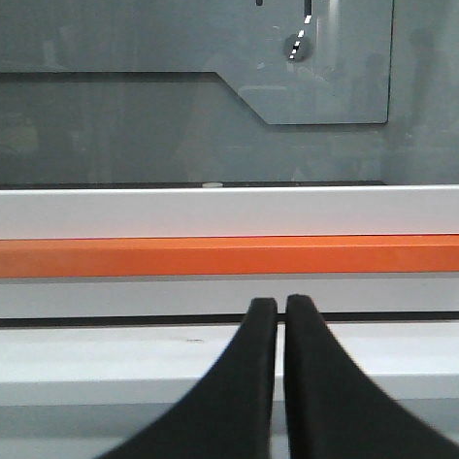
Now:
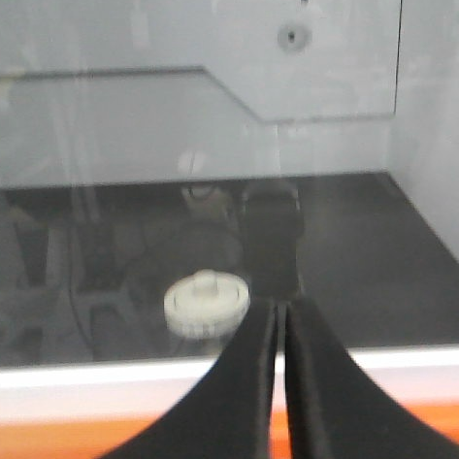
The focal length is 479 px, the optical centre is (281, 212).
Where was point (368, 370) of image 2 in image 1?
[351, 198]
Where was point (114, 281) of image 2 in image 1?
hidden
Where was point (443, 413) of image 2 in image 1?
[416, 238]
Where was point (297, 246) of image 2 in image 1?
hidden
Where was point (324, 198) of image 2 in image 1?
hidden
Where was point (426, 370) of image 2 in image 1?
[400, 199]
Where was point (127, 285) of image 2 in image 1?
hidden
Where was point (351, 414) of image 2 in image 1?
on the gripper
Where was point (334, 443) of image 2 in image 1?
on the gripper
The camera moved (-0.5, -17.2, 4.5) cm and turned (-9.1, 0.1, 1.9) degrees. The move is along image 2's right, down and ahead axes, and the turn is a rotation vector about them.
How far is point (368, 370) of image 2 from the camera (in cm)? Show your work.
In image 1: (351, 198)
Lens distortion: small
With the camera's turn undone = (351, 198) rotated by (9.1, -0.1, -1.9) degrees = (350, 119)
Shift in y = 119 − 370 = -251 px
Pixels from centre = 119 − 212 = -93 px
Depth = (focal length × move down − pixels from centre × move ahead) / shift = (479 × (-17.2) − (-93) × 4.5) / (-251) = (-8238.8 − (-418.5)) / (-251) = -7820.3 / (-251) = 31.2 cm
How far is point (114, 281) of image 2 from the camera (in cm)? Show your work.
In image 1: hidden, so can't triangulate
Estimated depth ≈ 52.9 cm
